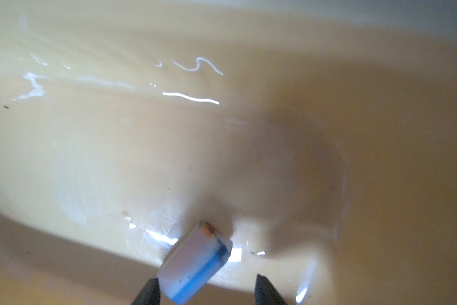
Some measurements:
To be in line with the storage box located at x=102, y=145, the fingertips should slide 55 mm left.
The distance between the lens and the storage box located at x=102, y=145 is 106 mm.
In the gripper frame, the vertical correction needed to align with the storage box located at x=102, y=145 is 53 mm up.
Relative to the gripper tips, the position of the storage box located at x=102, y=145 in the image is higher.
